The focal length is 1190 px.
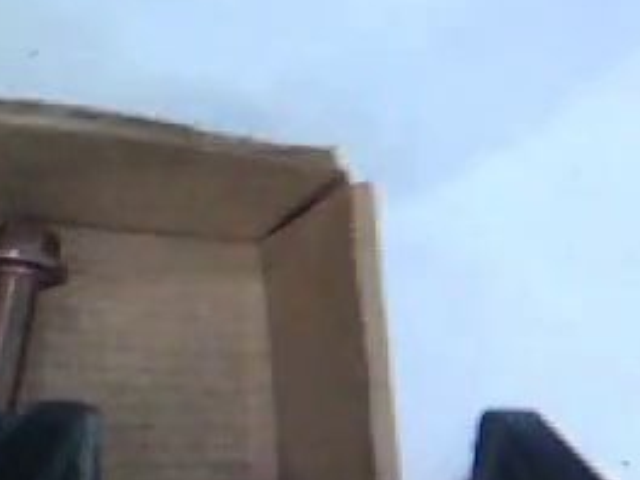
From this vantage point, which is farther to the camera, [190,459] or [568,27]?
[568,27]

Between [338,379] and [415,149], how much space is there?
8.8cm

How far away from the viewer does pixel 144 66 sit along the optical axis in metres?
0.291

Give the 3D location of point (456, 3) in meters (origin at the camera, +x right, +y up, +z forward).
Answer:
(0.039, 0.068, 0.341)

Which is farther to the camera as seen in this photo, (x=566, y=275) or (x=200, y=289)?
(x=566, y=275)

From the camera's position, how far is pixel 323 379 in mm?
256

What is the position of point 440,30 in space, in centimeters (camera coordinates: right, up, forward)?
(3.4, 5.9, 33.5)

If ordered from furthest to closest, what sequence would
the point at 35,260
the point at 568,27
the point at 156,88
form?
the point at 568,27, the point at 156,88, the point at 35,260

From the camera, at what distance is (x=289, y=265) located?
27.3 cm

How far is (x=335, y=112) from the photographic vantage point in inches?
12.24

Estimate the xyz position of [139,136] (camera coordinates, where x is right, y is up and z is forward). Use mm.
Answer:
(-36, 21, 238)

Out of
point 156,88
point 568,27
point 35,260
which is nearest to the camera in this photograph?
point 35,260

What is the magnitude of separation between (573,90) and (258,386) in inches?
5.46

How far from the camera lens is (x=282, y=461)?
26.7 centimetres

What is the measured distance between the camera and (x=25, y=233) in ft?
0.812

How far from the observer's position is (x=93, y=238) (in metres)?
0.269

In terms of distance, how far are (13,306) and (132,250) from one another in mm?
37

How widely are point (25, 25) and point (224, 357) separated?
9.2 cm

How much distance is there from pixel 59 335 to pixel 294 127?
0.276 feet

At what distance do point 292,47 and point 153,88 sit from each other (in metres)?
0.042

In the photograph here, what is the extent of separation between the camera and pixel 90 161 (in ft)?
0.799

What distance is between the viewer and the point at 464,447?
29.5 cm

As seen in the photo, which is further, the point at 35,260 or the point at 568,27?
the point at 568,27
